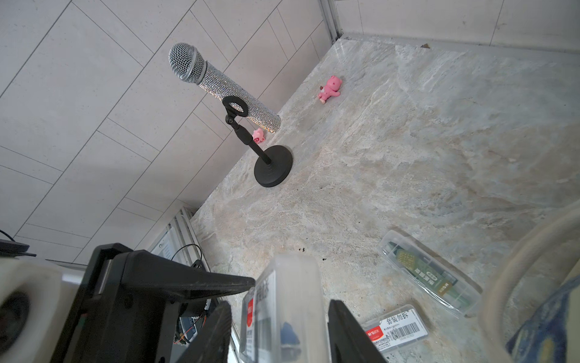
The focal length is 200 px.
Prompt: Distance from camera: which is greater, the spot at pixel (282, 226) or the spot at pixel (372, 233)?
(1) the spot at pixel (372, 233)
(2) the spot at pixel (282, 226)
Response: 2

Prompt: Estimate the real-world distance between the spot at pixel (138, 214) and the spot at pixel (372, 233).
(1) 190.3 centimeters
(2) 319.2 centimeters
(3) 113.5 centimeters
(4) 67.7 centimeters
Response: 4

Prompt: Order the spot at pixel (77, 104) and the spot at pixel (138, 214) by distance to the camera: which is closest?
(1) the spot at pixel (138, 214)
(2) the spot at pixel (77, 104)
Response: 2

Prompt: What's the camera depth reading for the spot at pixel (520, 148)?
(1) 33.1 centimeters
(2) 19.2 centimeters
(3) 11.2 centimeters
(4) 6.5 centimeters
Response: 1

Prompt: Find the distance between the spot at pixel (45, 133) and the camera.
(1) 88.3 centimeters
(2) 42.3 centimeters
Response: 2

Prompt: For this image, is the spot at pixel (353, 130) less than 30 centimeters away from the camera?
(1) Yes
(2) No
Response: 2

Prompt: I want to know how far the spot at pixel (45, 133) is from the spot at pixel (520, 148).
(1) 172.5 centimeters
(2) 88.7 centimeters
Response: 2

